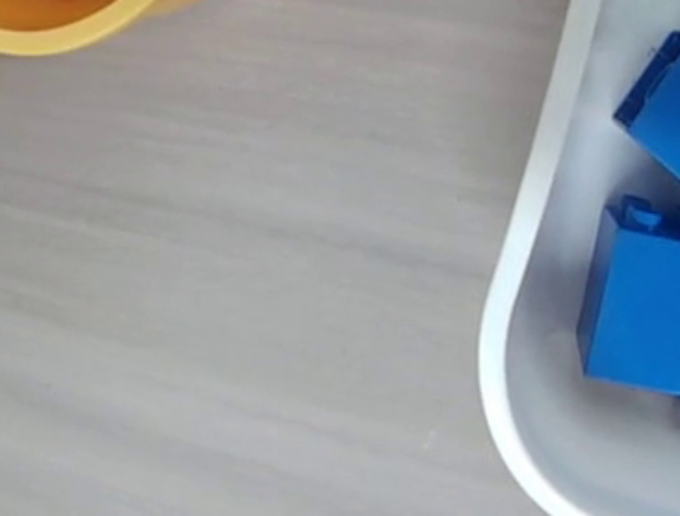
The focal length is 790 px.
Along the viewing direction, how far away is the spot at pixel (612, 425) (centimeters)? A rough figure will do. Maybe 20 centimeters.
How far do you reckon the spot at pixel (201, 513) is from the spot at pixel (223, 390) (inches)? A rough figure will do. I get 2 inches.
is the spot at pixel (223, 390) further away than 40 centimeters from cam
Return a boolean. false
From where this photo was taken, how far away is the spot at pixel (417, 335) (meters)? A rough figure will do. I'd estimate 0.23 meters.
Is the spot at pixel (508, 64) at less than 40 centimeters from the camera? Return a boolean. true
